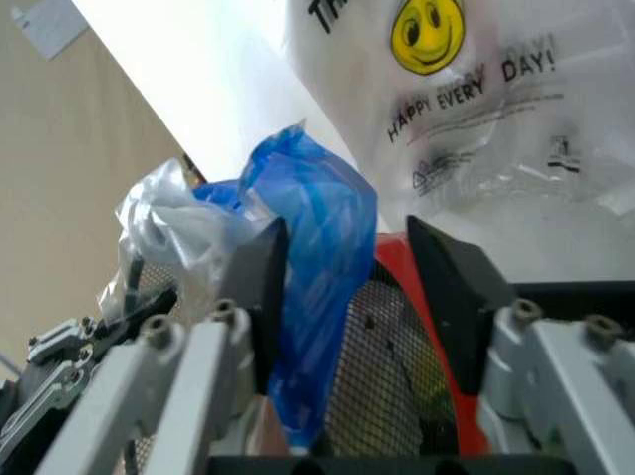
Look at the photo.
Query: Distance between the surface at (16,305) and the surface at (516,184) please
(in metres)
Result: 2.249 metres
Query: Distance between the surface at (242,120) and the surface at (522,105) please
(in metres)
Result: 0.520 metres
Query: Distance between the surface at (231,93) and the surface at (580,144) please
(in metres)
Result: 0.555 metres
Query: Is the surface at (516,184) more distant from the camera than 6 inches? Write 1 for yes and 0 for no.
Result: 1
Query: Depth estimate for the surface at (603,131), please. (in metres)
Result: 0.224 metres
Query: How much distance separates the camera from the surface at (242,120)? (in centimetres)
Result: 66.4 centimetres
